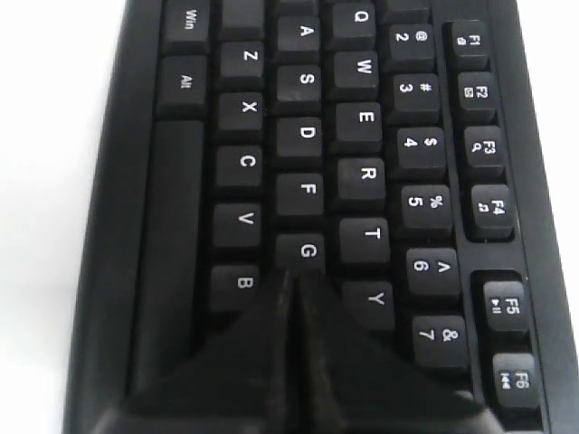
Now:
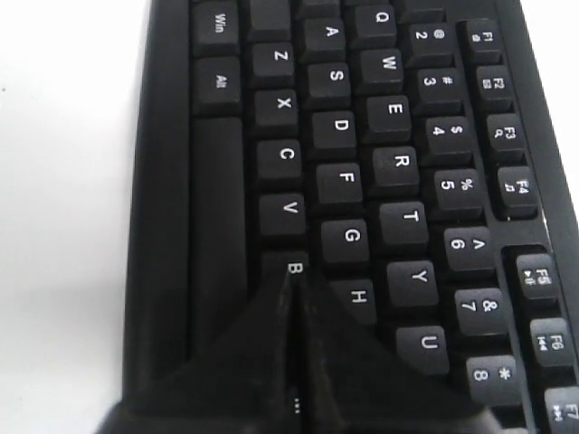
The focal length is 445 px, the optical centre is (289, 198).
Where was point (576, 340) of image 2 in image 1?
[546, 378]
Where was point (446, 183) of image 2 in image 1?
[414, 200]
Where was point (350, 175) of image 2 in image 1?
[312, 187]
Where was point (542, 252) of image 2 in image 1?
[514, 279]
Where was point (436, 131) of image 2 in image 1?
[408, 143]
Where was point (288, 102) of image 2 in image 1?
[253, 106]
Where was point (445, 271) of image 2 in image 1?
[404, 295]
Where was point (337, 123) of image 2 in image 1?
[303, 130]
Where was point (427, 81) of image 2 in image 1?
[403, 88]
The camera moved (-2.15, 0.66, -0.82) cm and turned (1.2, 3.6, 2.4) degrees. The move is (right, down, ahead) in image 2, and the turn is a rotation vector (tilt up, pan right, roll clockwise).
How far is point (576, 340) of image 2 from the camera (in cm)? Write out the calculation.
Match in image 1: (546, 378)
Lens distortion: small
With the camera's turn undone = (546, 378) rotated by (-1.2, -3.6, -2.4) degrees = (519, 373)
Disparity in x = 519 − 576 = -57 px
Pixels from centre = 519 − 289 = 230 px
Depth = (focal length × move right − pixels from centre × move ahead) ÷ disparity = (445 × (-2.15) − 230 × (-0.82)) ÷ (-57) = (-956.75 − (-188.6)) ÷ (-57) = -768.15 ÷ (-57) = 13.5 cm
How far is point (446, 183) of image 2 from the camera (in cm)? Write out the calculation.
Match in image 1: (414, 200)
Lens distortion: small
With the camera's turn undone = (414, 200) rotated by (-1.2, -3.6, -2.4) degrees = (385, 205)
Disparity in x = 385 − 446 = -61 px
Pixels from centre = 385 − 289 = 96 px
Depth = (focal length × move right − pixels from centre × move ahead) ÷ disparity = (445 × (-2.15) − 96 × (-0.82)) ÷ (-61) = (-956.75 − (-78.72)) ÷ (-61) = -878.03 ÷ (-61) = 14.4 cm
